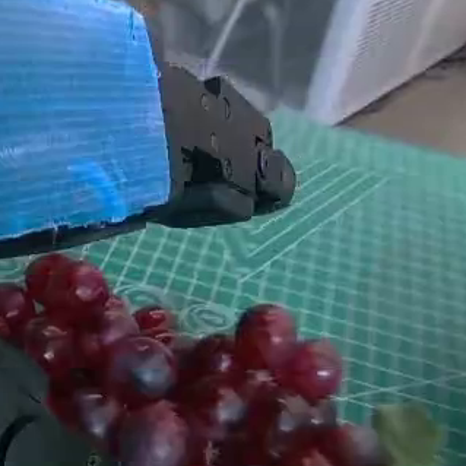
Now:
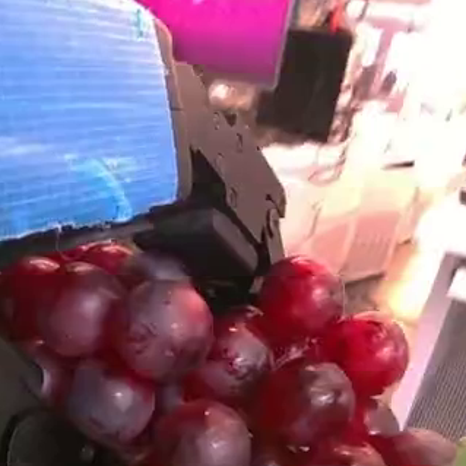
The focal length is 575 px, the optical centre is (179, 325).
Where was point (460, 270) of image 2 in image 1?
out of view
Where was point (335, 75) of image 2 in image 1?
out of view
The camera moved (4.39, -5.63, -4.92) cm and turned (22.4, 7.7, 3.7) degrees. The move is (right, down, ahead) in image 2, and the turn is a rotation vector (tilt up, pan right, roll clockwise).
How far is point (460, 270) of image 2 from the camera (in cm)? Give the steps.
Same point in image 1: out of view, so can't triangulate
Estimated depth ~ 116.0 cm
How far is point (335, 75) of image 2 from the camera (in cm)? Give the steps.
Same point in image 1: out of view, so can't triangulate
Estimated depth ~ 208.2 cm
